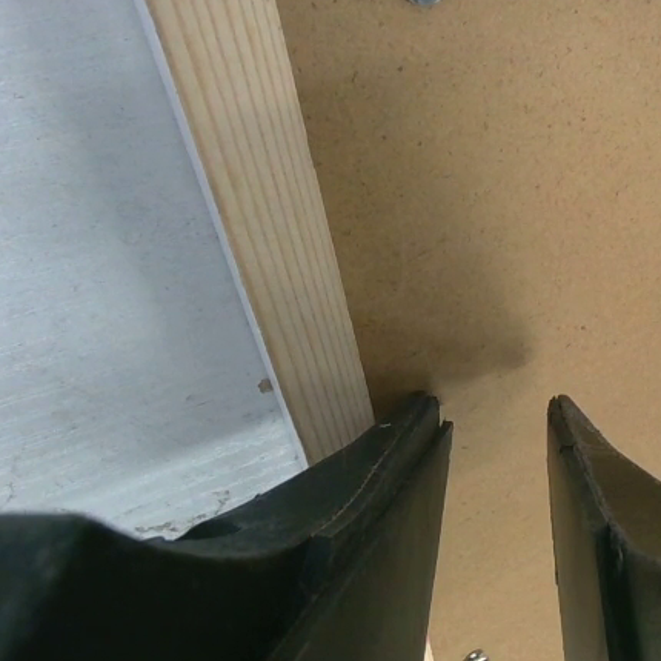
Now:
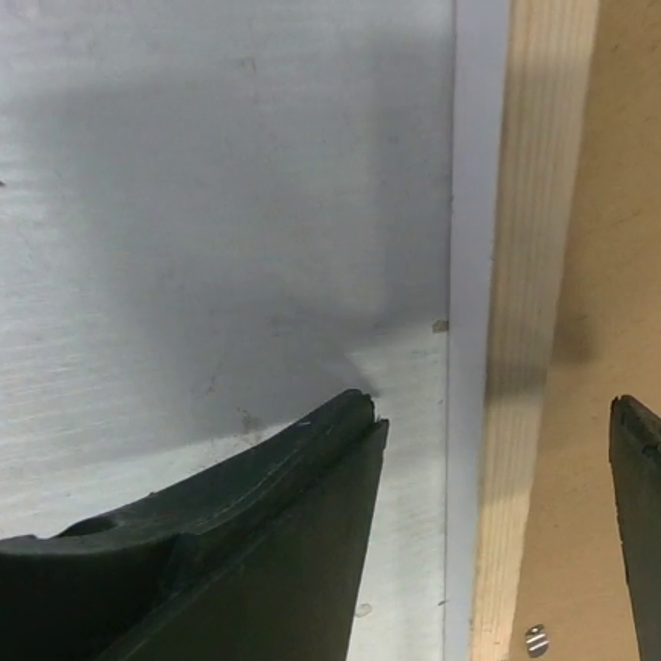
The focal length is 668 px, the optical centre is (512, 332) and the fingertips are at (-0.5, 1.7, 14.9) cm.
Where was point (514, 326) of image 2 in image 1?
[314, 388]
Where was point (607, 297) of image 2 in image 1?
[440, 327]
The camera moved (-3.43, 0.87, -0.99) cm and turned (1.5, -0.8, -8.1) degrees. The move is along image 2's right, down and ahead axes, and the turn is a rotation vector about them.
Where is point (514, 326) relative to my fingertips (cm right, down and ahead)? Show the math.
Match in image 1: (314, 388)
Lens distortion: small
Corrected for the turn = (314, 388) rotated by (-1.5, 0.8, 8.1) degrees = (317, 378)
Parallax in x = 317 - 514 = -197 px
Pixels from centre = 317 - 512 = -195 px
Depth = (focal length × move right - pixels from centre × move ahead) / parallax = (668 × (-3.43) - (-195) × (-0.99)) / (-197) = (-2291.24 - 193.05) / (-197) = -2484.29 / (-197) = 12.6 cm
Right of the camera = (x - centre x) × depth / focal length = (514 - 512) × 12.6 / 668 = 0.0 cm
Down from the camera = (y - centre y) × depth / focal length = (326 - 332) × 12.6 / 668 = -0.1 cm
Offset = (right, down, depth) - fingertips = (0.0, -0.1, 12.6) - (-0.5, 1.7, 14.9) = (0.5, -1.8, -2.3) cm
Between the fingers? no
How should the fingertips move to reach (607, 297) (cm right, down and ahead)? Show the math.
Match in image 1: (440, 327)
Lens distortion: small
Corrected for the turn = (440, 327) rotated by (-1.5, 0.8, 8.1) degrees = (450, 335)
Parallax in x = 450 - 607 = -157 px
Pixels from centre = 450 - 512 = -62 px
Depth = (focal length × move right - pixels from centre × move ahead) / parallax = (668 × (-3.43) - (-62) × (-0.99)) / (-157) = (-2291.24 - 61.38) / (-157) = -2352.62 / (-157) = 15.0 cm
Right of the camera = (x - centre x) × depth / focal length = (607 - 512) × 15.0 / 668 = 2.1 cm
Down from the camera = (y - centre y) × depth / focal length = (297 - 332) × 15.0 / 668 = -0.8 cm
Offset = (right, down, depth) - fingertips = (2.1, -0.8, 15.0) - (-0.5, 1.7, 14.9) = (2.6, -2.5, 0.1) cm
Between the fingers? no
